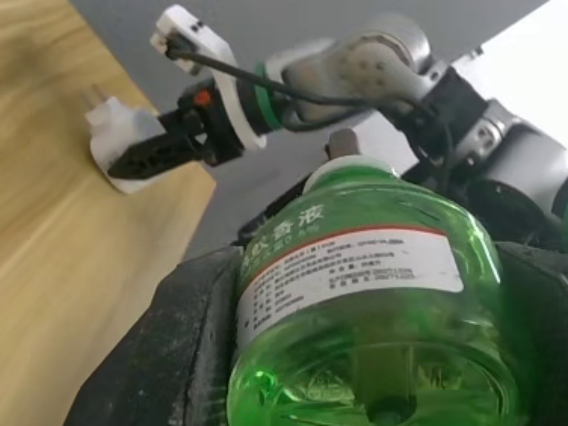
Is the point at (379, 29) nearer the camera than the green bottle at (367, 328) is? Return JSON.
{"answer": false}
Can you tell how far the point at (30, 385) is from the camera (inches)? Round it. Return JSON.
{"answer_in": 12}
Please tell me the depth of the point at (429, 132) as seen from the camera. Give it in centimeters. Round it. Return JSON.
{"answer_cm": 40}
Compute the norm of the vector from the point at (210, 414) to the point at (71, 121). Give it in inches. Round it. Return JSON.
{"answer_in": 18}
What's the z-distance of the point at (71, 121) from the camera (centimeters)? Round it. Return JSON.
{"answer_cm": 48}
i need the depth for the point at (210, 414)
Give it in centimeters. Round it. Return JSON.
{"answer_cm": 7}
